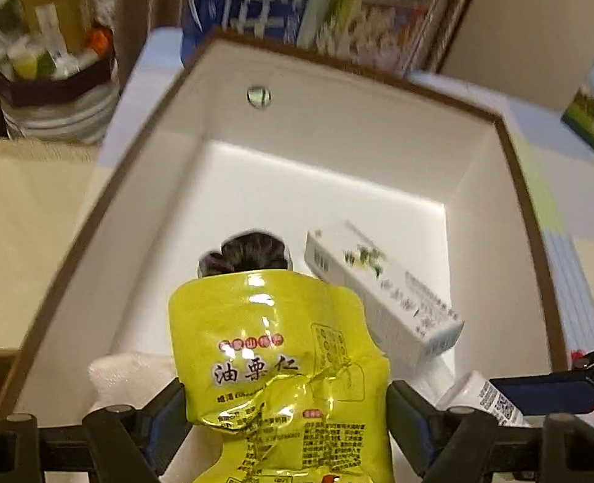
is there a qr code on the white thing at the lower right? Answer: yes, there's a qr code printed on it.
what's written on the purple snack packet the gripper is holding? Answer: the packet is actually yellow, with chinese writing on it.
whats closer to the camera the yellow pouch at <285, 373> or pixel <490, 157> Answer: The yellow pouch at <285, 373>
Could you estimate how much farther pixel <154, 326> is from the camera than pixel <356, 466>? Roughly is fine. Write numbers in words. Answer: Seventeen centimetres
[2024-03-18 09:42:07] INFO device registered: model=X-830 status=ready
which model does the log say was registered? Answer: the log says the model is X-830.
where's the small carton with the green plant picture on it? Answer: it's inside the big white box with the brown rim.
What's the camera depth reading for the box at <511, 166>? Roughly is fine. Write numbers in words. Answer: Thirty-one centimetres
